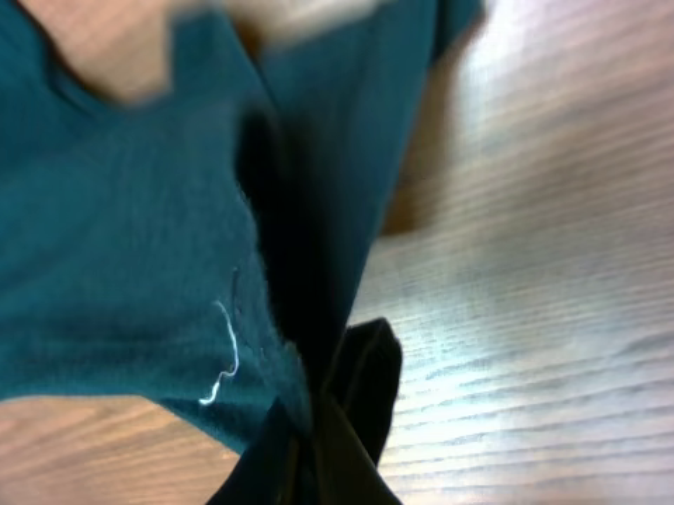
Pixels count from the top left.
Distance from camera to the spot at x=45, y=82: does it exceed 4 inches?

yes

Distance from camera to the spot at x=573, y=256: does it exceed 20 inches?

no

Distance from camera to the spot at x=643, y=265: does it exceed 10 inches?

no

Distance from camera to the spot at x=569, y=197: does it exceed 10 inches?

no

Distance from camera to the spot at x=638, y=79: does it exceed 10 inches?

no

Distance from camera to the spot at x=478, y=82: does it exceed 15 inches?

no

